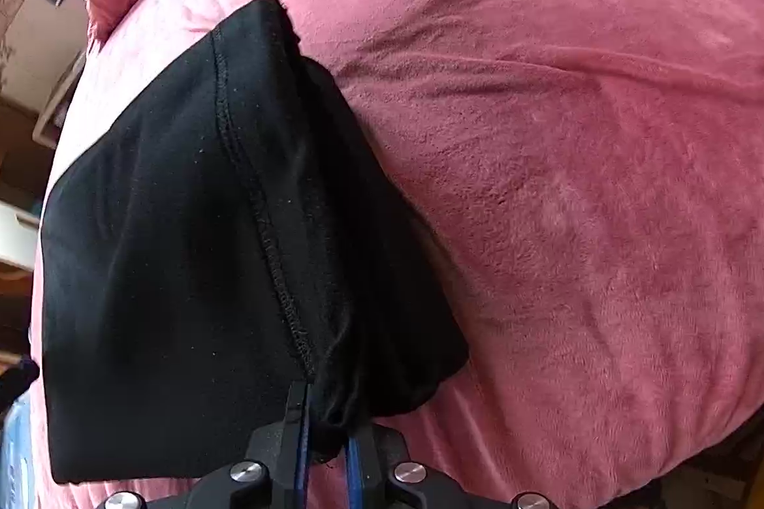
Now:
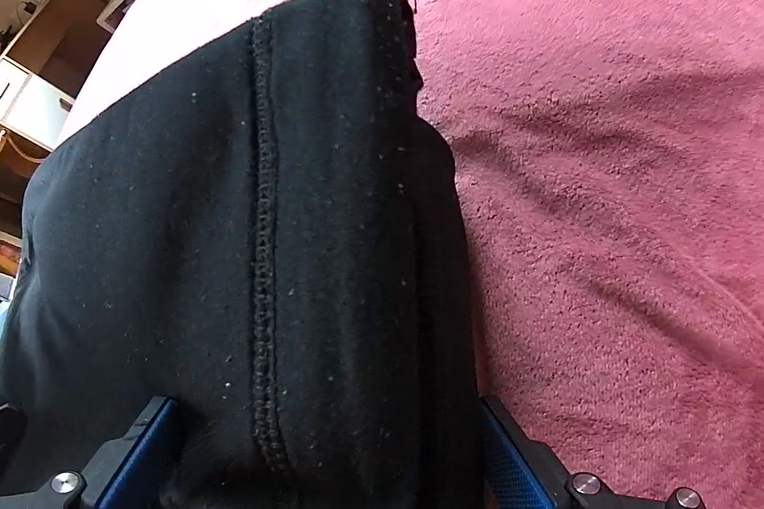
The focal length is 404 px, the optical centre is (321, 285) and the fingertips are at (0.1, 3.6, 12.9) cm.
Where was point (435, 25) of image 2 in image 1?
[314, 24]
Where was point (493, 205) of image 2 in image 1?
[368, 90]
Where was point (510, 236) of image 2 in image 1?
[381, 98]
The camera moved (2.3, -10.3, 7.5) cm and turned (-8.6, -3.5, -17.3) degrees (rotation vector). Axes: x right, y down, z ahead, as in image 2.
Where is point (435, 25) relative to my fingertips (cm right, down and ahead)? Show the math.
Match in image 1: (314, 24)
Lens distortion: too large to triangulate
Estimated depth ≈ 13.9 cm
Right of the camera ≈ 4.8 cm
Down from the camera ≈ -11.0 cm
Offset = (right, down, depth) − fingertips = (4.8, -11.0, 13.9) − (0.1, 3.6, 12.9) = (4.7, -14.6, 1.0) cm
Between the fingers? no
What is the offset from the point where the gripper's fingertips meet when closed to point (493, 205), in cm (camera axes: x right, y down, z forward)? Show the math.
Match in image 1: (368, 90)
Lens distortion: too large to triangulate
Estimated depth ≈ 11.6 cm
Right of the camera ≈ 5.4 cm
Down from the camera ≈ -2.5 cm
Offset = (right, down, depth) − fingertips = (5.4, -2.5, 11.6) − (0.1, 3.6, 12.9) = (5.3, -6.1, -1.3) cm
Between the fingers? no
